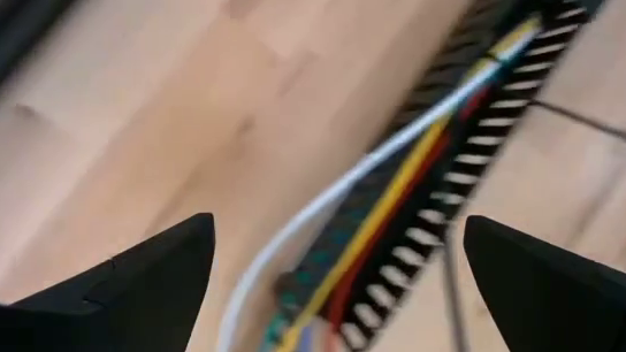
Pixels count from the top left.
I need to know if pixel (24, 273) is closer than 0.08 meters to the camera. Yes or no? No
I need to know which is nearer the camera, pixel (451, 345) or pixel (527, 277). Tell me briefly. Pixel (527, 277) is in front.
what depth is pixel (161, 132) at
Measure in m. Roughly is fine. Tell me briefly. 0.20 meters from the camera.
How far does pixel (445, 171) lie from the point of view of this shot, in m? Roughly is fine. Tell me briefly. 0.23 meters from the camera.
In three-dimensional space, how far apart are pixel (228, 69) and pixel (451, 345), in m? Roughly is fine. Tell me briefly. ~0.24 meters
